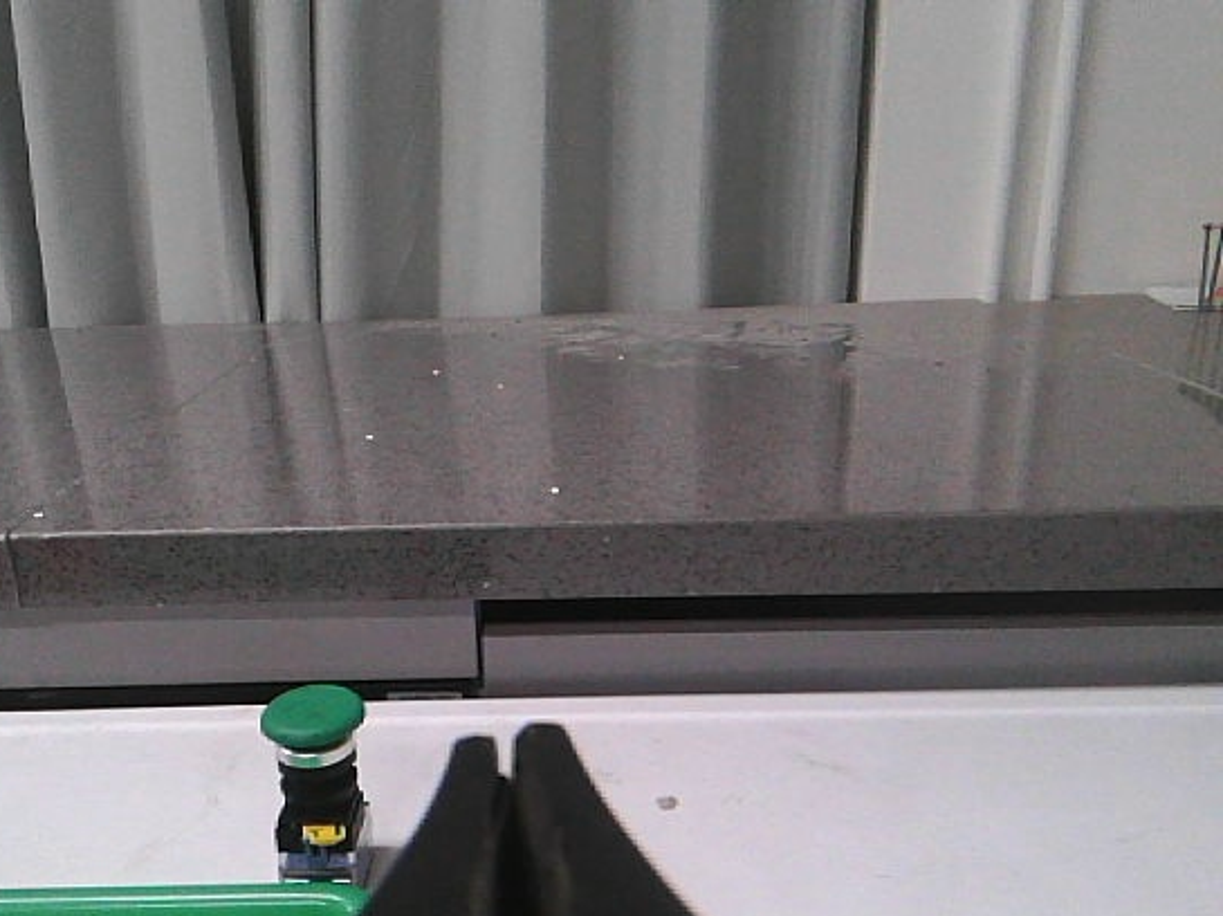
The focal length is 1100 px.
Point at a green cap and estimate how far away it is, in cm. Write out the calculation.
Position in the image: (313, 717)
Edge pixels: (261, 717), (362, 717)
Apparent size = 362 − 261 = 101 px
Actual size ≈ 3.8 cm
Depth = focal length × actual size / apparent size = 1100 × 3.8 / 101 = 41.4 cm
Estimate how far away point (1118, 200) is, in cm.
107.0
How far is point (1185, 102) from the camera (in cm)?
103.3
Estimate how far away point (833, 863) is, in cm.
43.9
